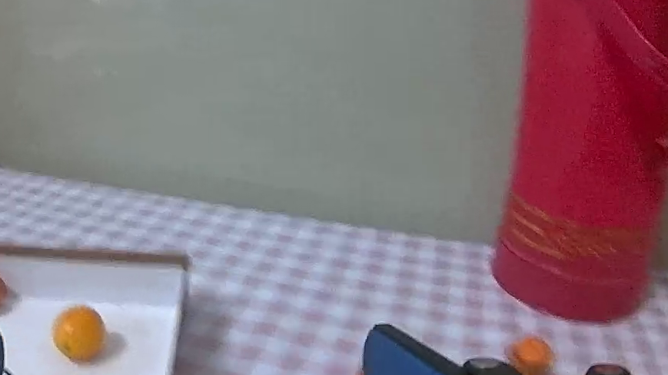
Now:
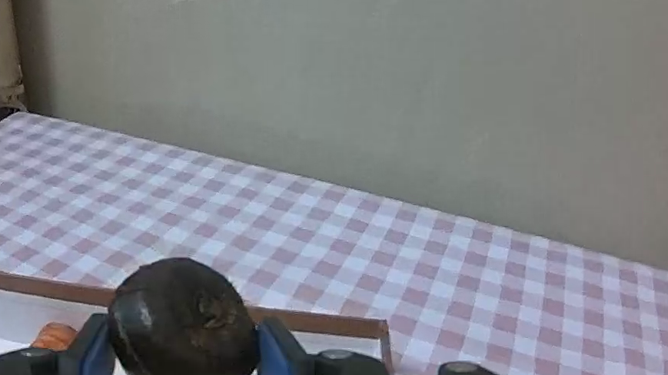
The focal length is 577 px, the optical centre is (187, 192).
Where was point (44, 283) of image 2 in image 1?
out of view
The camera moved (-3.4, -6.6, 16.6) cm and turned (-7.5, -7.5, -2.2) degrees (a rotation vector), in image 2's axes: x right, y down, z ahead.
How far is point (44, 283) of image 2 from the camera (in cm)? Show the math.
In image 1: out of view, so can't triangulate
Depth by eye ≈ 27.5 cm
